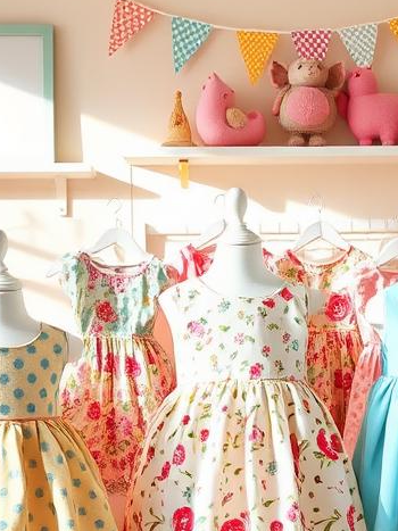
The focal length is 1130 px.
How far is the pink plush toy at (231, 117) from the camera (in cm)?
347.1
